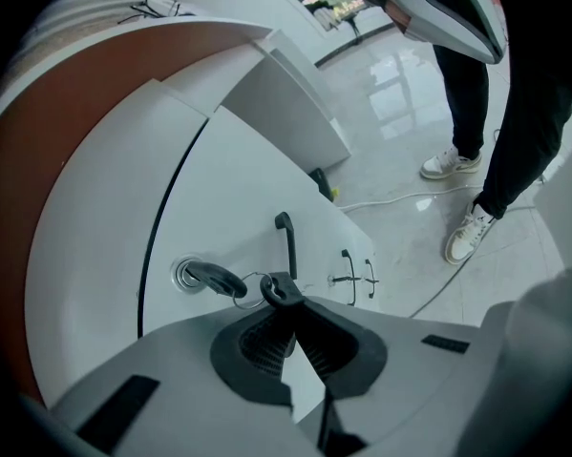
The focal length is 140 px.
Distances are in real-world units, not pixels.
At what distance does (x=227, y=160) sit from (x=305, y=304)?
0.127 m

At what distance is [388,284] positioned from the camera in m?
0.463

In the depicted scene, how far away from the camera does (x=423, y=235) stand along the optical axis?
42.5 cm

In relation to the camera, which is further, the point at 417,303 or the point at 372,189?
the point at 372,189

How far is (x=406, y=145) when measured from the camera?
0.540m

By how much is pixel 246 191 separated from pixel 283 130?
2.096ft

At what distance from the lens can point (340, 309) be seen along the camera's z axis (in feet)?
0.263

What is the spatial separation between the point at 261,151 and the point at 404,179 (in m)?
0.707

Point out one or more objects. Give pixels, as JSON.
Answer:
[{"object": "black key", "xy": [208, 278]}, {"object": "black bar handle", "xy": [291, 246]}]

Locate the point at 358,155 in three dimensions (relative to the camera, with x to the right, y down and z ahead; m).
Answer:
(0.409, -0.418, 0.708)

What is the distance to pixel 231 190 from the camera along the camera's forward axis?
0.357 feet

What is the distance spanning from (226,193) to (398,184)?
74.2 centimetres

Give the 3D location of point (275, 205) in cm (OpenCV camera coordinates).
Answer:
(-1.0, -2.2, 13.9)

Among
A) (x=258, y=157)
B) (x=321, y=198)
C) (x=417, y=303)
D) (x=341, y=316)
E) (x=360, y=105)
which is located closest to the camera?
(x=341, y=316)

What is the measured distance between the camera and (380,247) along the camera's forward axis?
537mm

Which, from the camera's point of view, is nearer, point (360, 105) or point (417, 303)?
point (417, 303)

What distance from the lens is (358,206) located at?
0.683 m

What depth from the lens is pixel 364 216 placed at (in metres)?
0.643
